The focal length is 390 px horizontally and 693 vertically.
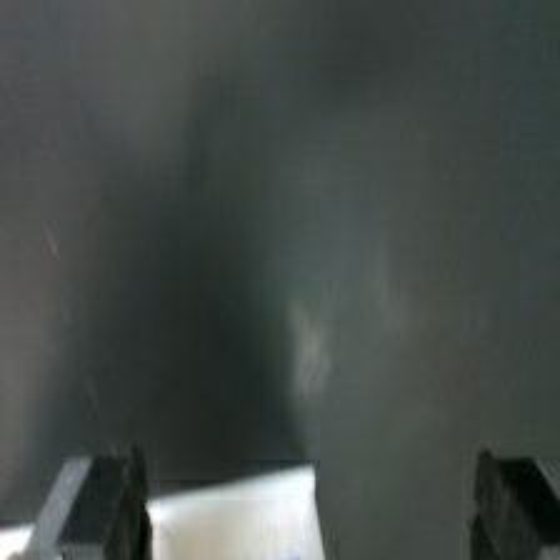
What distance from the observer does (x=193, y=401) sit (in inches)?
5.11

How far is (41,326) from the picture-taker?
4.44 inches

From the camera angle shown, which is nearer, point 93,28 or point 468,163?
point 93,28

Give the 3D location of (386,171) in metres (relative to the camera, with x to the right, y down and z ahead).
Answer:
(0.031, -0.018, 0.118)

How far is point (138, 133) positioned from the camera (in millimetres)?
102

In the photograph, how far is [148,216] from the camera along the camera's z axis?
0.358ft

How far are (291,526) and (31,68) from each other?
0.395 feet

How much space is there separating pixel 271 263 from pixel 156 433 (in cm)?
5.1

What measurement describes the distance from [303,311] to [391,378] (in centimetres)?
3.9

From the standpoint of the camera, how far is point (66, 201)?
0.104 metres

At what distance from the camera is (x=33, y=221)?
0.104m

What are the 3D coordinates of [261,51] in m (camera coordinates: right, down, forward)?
(-0.006, -0.033, 0.102)

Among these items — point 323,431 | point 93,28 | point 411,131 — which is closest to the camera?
point 93,28

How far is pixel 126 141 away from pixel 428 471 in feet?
0.433

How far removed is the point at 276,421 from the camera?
0.455 ft

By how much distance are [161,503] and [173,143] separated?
75mm

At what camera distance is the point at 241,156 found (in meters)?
0.109

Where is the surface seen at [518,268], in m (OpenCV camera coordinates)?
(0.082, -0.001, 0.139)

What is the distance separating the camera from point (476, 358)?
0.484ft

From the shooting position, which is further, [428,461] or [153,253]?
[428,461]

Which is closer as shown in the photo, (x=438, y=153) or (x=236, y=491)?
(x=438, y=153)

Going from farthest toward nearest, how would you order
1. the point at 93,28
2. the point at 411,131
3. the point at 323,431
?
the point at 323,431, the point at 411,131, the point at 93,28

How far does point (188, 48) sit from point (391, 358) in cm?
8.9
